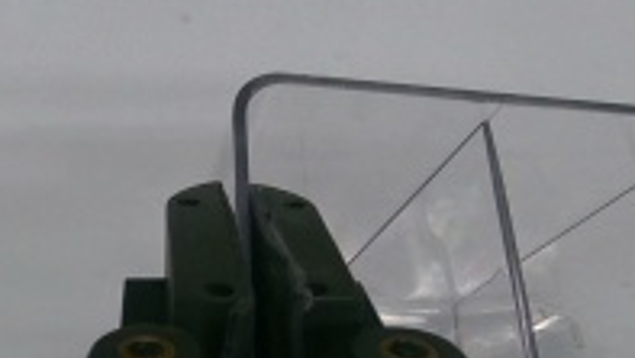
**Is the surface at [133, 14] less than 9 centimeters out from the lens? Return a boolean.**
false

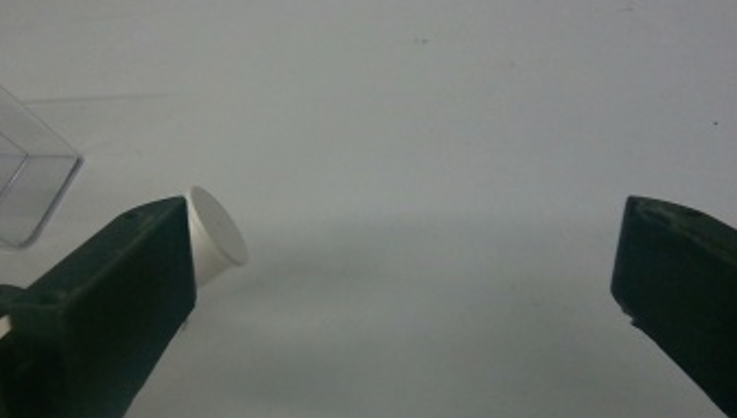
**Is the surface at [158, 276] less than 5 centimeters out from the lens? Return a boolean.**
false

